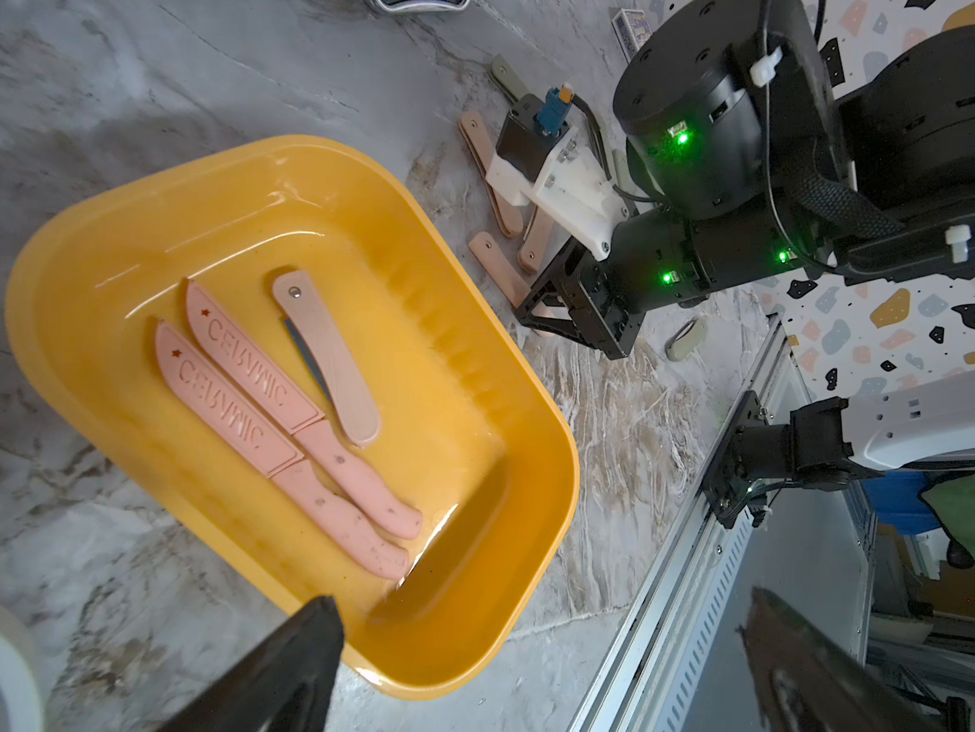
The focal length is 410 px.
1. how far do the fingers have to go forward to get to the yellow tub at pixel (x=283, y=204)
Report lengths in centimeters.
About 17.0 cm, forward only.
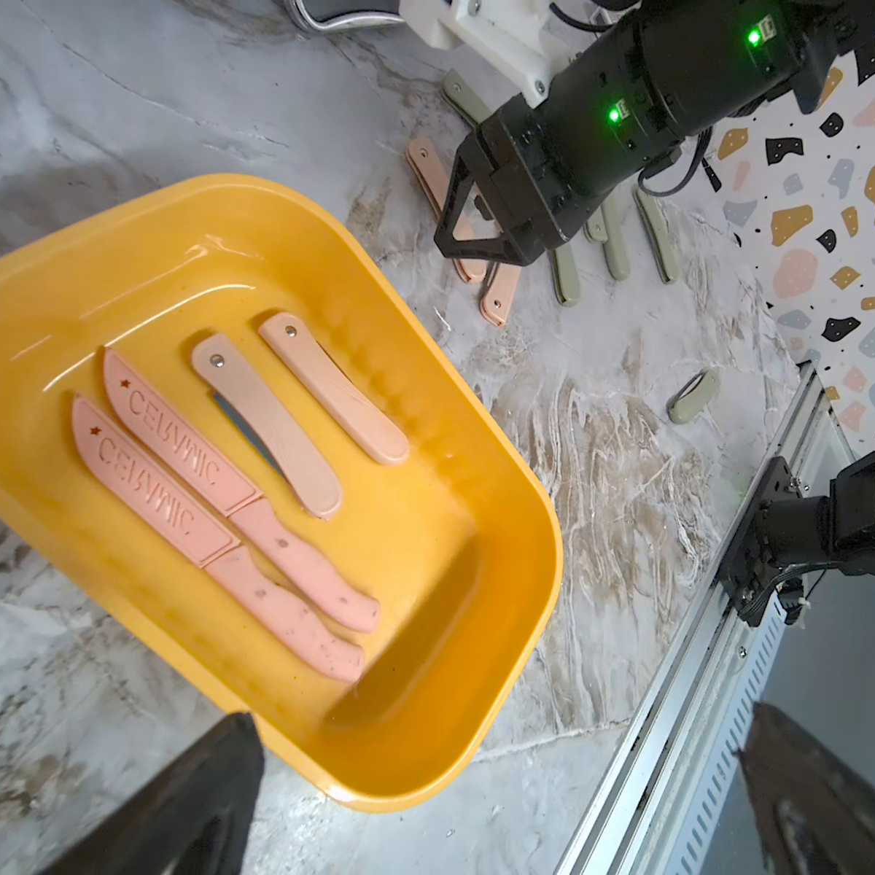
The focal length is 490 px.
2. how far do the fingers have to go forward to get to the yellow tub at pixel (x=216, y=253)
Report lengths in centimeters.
About 18.2 cm, forward only.
